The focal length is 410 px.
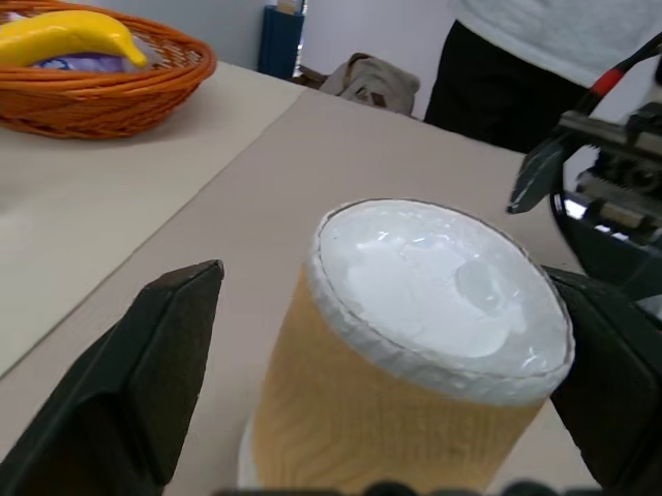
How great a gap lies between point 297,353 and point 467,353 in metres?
0.04

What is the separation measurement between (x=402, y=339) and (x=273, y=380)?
0.142ft

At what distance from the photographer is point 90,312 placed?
25.1cm

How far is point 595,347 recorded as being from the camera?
0.07m

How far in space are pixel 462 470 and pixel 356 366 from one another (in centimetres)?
3.4

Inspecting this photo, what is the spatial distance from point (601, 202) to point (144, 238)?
12.04 inches

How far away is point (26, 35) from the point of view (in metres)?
0.37

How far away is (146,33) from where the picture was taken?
52.9cm

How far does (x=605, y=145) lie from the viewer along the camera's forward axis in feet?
0.69

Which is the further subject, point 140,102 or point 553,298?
point 140,102

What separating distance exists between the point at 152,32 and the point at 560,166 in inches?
20.95

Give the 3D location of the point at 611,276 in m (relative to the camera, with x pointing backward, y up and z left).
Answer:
(-0.205, -0.014, -0.143)

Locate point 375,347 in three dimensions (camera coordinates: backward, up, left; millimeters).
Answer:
(-67, -16, -7)

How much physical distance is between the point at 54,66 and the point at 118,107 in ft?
0.28

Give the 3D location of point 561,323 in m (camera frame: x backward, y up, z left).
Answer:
(-0.076, -0.014, -0.043)

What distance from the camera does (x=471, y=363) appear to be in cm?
6.7

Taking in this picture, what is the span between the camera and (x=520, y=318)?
77 mm

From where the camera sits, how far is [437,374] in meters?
0.07

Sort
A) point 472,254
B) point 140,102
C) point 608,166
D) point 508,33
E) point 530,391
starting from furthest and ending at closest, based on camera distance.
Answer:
point 508,33 > point 140,102 > point 608,166 > point 472,254 > point 530,391

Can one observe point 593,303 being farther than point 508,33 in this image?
No

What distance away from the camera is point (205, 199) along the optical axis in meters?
0.36

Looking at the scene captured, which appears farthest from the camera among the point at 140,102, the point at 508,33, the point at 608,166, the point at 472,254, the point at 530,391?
the point at 508,33

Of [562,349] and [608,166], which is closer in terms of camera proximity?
[562,349]
